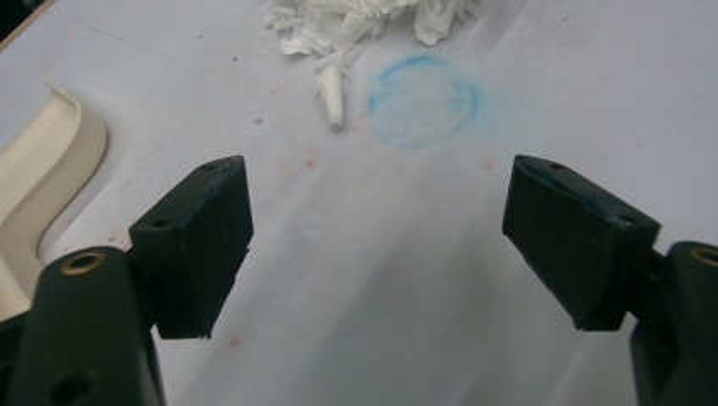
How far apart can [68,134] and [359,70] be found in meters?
0.19

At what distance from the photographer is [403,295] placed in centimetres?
12.0

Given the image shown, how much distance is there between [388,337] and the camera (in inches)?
4.54

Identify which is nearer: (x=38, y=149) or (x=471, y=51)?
(x=471, y=51)

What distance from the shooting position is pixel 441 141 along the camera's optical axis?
0.14m

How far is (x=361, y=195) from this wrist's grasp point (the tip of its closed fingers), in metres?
0.03

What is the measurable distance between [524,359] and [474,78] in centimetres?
10.6

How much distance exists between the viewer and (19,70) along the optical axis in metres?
0.30

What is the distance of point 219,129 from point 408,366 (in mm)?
143

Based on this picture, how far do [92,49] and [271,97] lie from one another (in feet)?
0.63

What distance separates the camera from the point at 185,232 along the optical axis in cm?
7.3

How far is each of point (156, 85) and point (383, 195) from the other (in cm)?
17.1

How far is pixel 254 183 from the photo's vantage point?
0.16 m

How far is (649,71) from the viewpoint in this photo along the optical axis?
0.419 feet

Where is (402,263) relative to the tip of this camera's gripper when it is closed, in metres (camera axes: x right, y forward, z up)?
(0.010, 0.017, -0.025)

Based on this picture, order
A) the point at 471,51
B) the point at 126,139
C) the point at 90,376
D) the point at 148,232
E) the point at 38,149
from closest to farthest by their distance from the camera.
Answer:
the point at 90,376, the point at 148,232, the point at 471,51, the point at 126,139, the point at 38,149

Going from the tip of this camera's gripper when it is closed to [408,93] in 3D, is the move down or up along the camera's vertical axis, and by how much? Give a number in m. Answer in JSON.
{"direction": "up", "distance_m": 0.042}

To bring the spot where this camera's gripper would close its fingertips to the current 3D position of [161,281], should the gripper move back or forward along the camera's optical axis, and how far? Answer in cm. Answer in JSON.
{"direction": "back", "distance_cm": 3.2}

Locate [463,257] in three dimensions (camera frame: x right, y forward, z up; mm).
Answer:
(34, 119, -18)

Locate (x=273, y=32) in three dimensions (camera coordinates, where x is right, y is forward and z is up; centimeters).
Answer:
(-4.9, 20.8, 9.7)

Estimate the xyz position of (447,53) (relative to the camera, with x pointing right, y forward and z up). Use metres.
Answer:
(0.039, 0.161, 0.066)

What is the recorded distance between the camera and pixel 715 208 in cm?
10.3

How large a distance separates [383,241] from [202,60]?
168 millimetres

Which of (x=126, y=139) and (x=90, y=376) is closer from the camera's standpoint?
(x=90, y=376)

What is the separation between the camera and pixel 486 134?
13.7 cm

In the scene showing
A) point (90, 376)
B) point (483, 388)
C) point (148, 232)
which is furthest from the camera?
point (483, 388)

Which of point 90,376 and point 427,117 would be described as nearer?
point 90,376
